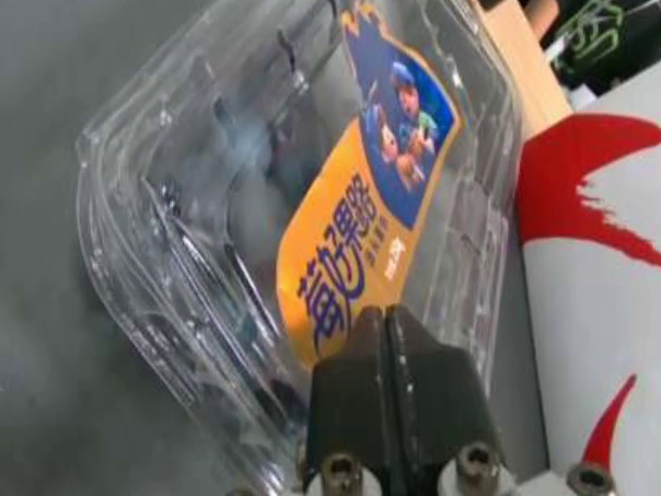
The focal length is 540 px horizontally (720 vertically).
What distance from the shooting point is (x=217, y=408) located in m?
0.129

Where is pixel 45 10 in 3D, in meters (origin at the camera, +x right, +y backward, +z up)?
(-0.065, -0.125, 0.040)

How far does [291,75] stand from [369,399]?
9.9cm

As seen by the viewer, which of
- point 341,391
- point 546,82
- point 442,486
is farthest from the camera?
point 546,82

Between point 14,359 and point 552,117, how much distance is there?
1.959 ft

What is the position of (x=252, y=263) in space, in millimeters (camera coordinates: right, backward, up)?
(-21, -145, -3)

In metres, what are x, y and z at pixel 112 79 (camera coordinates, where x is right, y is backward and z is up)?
(-0.054, -0.135, 0.031)

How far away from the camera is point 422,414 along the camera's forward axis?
108 millimetres

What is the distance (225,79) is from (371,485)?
0.339 ft

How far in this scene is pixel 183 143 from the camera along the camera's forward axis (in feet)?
0.468

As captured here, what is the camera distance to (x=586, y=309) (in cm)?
29.3

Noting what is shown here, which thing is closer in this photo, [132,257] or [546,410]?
[132,257]

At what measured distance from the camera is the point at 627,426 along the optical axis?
0.253 metres

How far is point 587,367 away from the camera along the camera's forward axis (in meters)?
0.280

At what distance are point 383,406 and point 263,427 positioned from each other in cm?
3.6

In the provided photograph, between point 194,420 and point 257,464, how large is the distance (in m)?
0.019

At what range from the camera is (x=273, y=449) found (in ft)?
0.439

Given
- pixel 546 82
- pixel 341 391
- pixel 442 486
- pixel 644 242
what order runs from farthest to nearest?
1. pixel 546 82
2. pixel 644 242
3. pixel 341 391
4. pixel 442 486

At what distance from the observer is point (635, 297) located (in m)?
0.274

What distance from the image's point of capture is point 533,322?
32.4cm

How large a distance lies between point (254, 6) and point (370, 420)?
0.121 meters

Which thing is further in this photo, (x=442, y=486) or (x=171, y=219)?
(x=171, y=219)

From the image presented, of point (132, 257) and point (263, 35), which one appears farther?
point (263, 35)
